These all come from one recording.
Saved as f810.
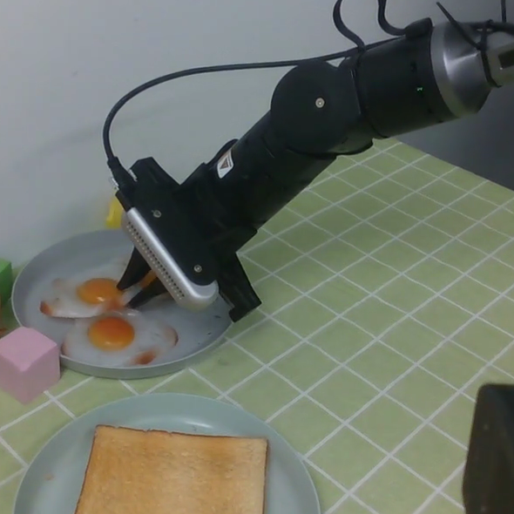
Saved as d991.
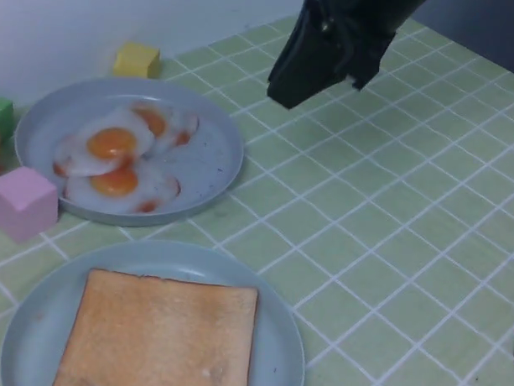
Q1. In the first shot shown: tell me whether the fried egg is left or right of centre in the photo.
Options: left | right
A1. left

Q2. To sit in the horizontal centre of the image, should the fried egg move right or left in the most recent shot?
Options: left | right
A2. right

